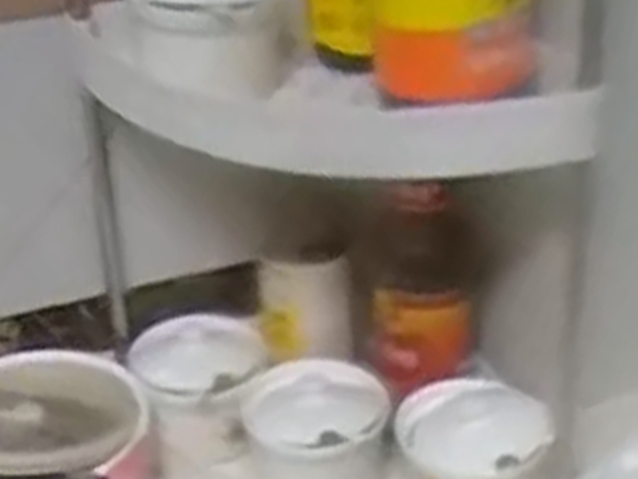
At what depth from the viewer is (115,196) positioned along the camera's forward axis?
0.935m

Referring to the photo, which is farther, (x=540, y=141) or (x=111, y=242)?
(x=111, y=242)

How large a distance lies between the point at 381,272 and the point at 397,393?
3.30 inches

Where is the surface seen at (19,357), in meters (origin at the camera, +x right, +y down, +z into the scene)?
(-0.214, 0.084, 0.958)

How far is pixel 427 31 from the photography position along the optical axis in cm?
73.8

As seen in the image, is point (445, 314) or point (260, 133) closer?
point (260, 133)

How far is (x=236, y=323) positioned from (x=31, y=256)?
15.9 centimetres

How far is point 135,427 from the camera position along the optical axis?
2.893ft

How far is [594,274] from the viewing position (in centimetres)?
88.6

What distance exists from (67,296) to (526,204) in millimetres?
332

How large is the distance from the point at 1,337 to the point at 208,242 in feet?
0.532

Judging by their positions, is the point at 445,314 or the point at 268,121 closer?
the point at 268,121

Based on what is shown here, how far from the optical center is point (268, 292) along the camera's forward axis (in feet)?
3.148

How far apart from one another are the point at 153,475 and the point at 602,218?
0.345 meters

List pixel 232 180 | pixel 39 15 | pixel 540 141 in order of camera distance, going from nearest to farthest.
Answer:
pixel 540 141
pixel 39 15
pixel 232 180

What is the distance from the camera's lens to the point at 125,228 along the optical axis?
37.52 inches

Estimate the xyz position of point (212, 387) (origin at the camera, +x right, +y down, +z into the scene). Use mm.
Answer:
(-73, 101, 924)

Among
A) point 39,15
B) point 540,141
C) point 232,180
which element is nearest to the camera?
point 540,141

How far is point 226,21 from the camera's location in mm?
777

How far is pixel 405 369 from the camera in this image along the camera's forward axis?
36.38 inches

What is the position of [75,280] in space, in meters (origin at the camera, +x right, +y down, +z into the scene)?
(-0.174, 0.030, 0.958)

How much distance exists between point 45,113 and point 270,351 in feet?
0.788

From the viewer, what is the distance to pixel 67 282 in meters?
0.958
